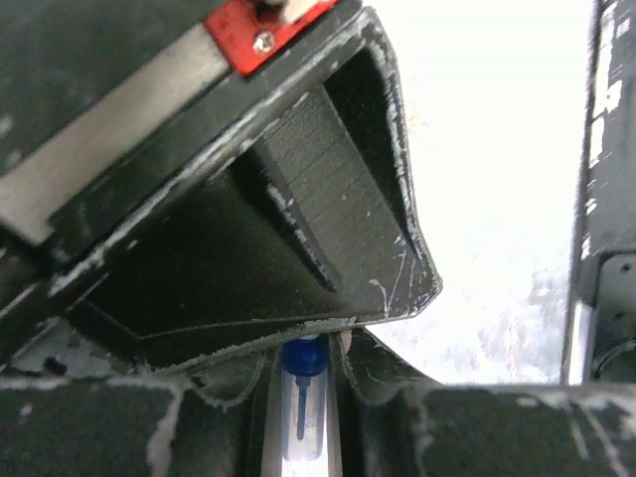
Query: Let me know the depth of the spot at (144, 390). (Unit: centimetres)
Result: It's roughly 3.4 cm from the lens.
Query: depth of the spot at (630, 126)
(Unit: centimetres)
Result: That's 27.2 cm.
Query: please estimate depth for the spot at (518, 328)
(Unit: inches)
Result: Somewhere near 13.7 in.
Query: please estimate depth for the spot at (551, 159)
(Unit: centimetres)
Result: Roughly 29.0 cm from the viewpoint.
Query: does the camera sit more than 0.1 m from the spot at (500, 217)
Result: yep
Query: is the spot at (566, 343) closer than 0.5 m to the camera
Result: yep
